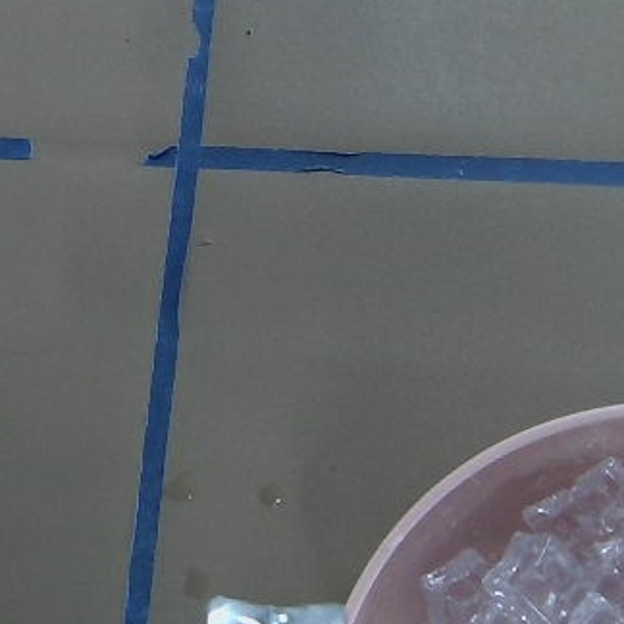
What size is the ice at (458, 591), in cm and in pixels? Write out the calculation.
Real size ~ 2.2 cm
Opposite edges: (427, 612), (482, 577)
Size in pixels = sqrt((482 - 427)**2 + (612 - 577)**2) = 65 px
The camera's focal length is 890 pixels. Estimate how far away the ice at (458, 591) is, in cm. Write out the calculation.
Distance from the camera = focal length * real size / size in pixels = 890 * 2.2 / 65 = 30.1 cm
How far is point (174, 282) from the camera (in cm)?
37.7
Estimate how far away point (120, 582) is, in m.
0.356
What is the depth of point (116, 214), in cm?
38.7
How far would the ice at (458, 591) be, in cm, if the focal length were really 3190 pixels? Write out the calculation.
Distance from the camera = focal length * real size / size in pixels = 3190 * 2.2 / 65 = 108.0 cm
